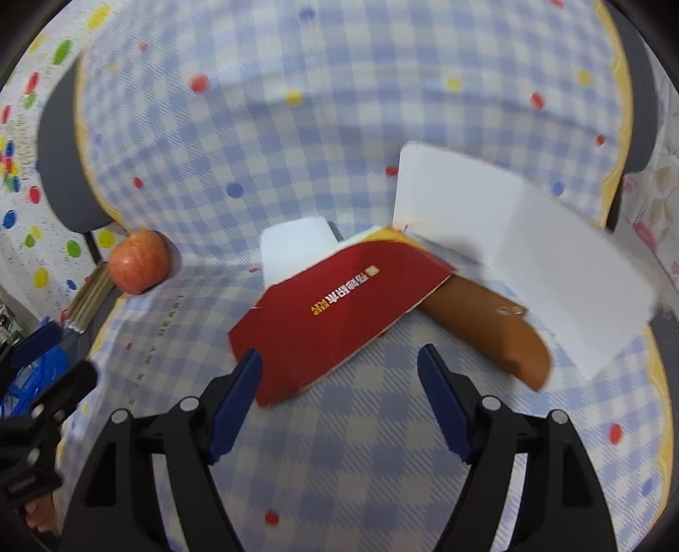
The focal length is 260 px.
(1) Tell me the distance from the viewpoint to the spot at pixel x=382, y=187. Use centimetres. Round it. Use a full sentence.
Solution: The spot at pixel x=382, y=187 appears at a camera distance of 20 cm.
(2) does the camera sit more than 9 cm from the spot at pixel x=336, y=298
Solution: yes
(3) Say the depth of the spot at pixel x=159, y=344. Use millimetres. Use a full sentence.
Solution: Looking through the camera, the spot at pixel x=159, y=344 is about 180 mm away.
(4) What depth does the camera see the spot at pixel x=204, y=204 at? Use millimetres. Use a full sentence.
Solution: The spot at pixel x=204, y=204 sits 206 mm from the camera.
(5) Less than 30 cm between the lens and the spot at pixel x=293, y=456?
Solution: yes
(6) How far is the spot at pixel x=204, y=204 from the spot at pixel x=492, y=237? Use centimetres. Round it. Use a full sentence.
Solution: distance from the spot at pixel x=204, y=204 to the spot at pixel x=492, y=237 is roughly 24 cm
